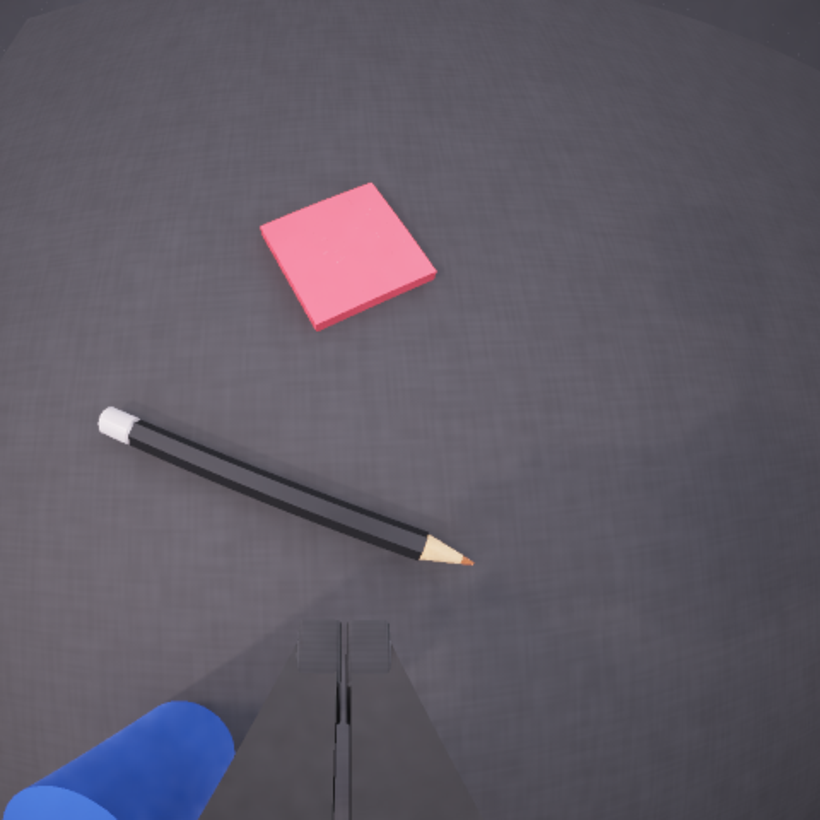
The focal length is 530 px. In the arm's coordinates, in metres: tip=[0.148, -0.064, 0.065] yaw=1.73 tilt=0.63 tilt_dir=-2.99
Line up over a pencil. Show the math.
Pencil: at (277, 491)
Going straight down, the gripper lands at: (343, 618)
Offset right in the image ≈ -0.023 m
Offset up in the image ≈ 0.041 m
Image right, in the arm's axes = (cos(yaw), sin(yaw)) = (cos(1.73), sin(1.73)) = (-0.159, 0.987)
Image up, in the arm's axes = (-sin(yaw), cos(yaw)) = (-0.987, -0.159)
Move = offset right × image right + offset up × image up = -0.023 × (-0.159, 0.987) + 0.041 × (-0.987, -0.159) = (-0.037, -0.029) m
Target = tip + move = (0.148, -0.064) + (-0.037, -0.029) = (0.111, -0.093) m
Distance to move = √((-0.037)² + (-0.029)²) = 0.047 m
Lined up already (within 0.02 m)? 0.047 ≥ 0.02, so no
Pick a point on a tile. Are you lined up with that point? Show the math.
Tile: at (345, 255)
Going straight down, the gripper lands at: (343, 618)
Offset right in the image ≈ -0.001 m
Offset up in the image ≈ 0.134 m
Image right, in the arm's axes = (cos(yaw), sin(yaw)) = (cos(1.73), sin(1.73)) = (-0.159, 0.987)
Image up, in the arm's axes = (-sin(yaw), cos(yaw)) = (-0.987, -0.159)
Move = offset right × image right + offset up × image up = -0.001 × (-0.159, 0.987) + 0.134 × (-0.987, -0.159) = (-0.132, -0.022) m
Target = tip + move = (0.148, -0.064) + (-0.132, -0.022) = (0.016, -0.086) m
Distance to move = √((-0.132)² + (-0.022)²) = 0.134 m
Lined up (within 0.02 m)? 0.134 ≥ 0.02, so no
